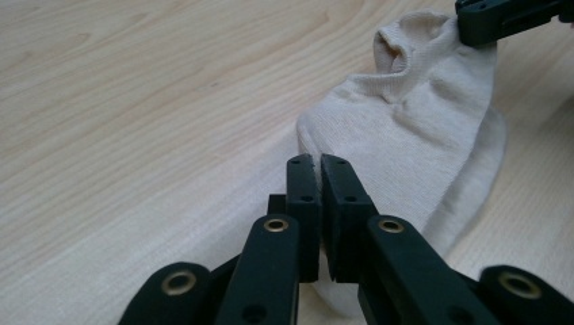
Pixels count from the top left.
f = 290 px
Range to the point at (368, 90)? 17.8 cm
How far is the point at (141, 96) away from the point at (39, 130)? 6.4 cm
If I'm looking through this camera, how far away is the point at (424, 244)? 6.5 cm
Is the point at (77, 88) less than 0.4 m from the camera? yes
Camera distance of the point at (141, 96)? 20.5 cm
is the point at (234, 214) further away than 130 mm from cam yes
